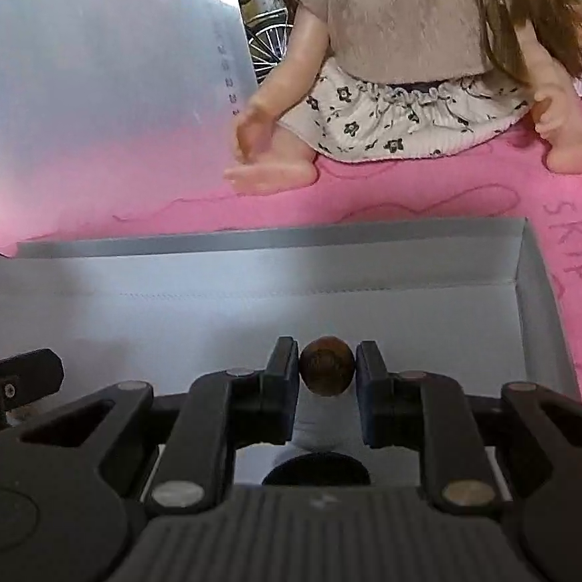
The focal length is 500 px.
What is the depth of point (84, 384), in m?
0.191
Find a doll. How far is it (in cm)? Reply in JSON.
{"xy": [419, 6], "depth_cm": 24.0}
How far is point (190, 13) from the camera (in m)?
0.280
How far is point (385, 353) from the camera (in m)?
0.179
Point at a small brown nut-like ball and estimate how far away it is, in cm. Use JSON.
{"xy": [326, 374], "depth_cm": 13.4}
